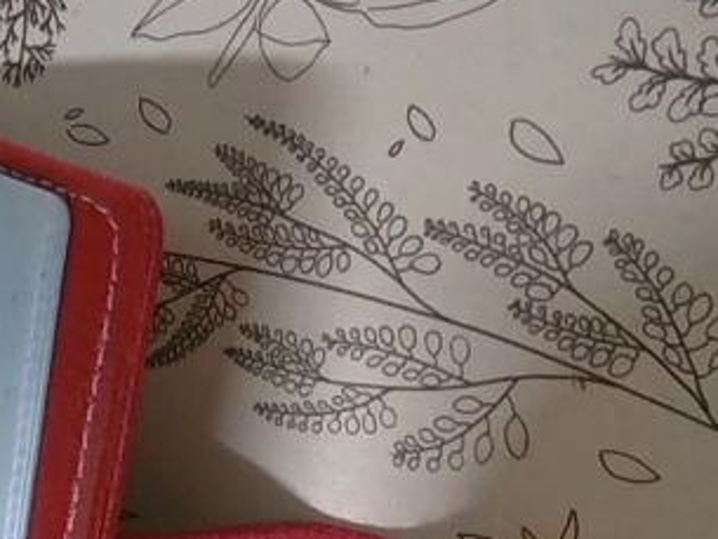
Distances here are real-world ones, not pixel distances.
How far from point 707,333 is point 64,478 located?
7.0 centimetres

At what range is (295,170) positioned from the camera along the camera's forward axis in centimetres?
11.1

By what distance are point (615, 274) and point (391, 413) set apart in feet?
0.100

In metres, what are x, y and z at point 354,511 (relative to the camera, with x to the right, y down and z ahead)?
(-0.001, 0.029, 0.111)

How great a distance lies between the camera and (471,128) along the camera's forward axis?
10.3cm

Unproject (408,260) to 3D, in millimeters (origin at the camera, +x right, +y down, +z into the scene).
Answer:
(6, -1, 107)

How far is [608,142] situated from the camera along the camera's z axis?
3.88 inches

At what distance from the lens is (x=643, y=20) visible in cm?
9.7

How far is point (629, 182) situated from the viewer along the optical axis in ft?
0.322

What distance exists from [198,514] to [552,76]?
69mm

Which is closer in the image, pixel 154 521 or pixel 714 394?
pixel 714 394

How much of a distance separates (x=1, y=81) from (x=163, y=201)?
0.030 m

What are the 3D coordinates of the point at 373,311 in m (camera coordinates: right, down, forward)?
(0.002, 0.005, 0.108)

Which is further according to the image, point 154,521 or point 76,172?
point 154,521

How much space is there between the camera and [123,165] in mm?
118

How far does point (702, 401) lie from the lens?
3.83 inches

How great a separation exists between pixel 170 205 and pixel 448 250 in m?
0.036

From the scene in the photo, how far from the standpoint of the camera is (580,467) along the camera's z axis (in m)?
0.102

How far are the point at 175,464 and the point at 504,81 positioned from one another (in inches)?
2.49

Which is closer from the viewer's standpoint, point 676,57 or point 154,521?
point 676,57

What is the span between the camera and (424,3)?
10.4cm
